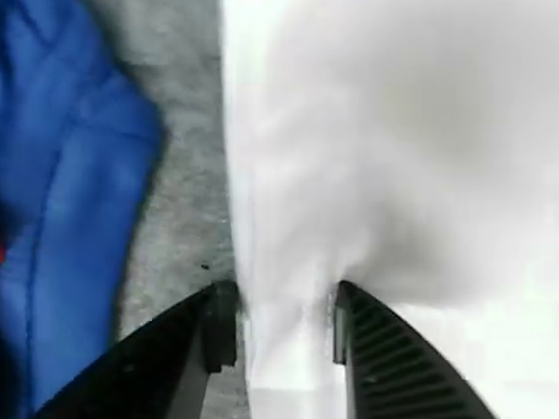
- Give me the range from the camera to the spot at column 88, row 398. (in m)
= 0.089
- Camera-to-spot at column 270, row 238 range? (in m)
= 0.119
- I need to know: is the spot at column 364, row 289 nearer the camera than the spot at column 437, row 108 is? Yes or no?
= No.
- Tell me the distance from the viewpoint to the spot at column 408, row 297. (in m)
= 0.133
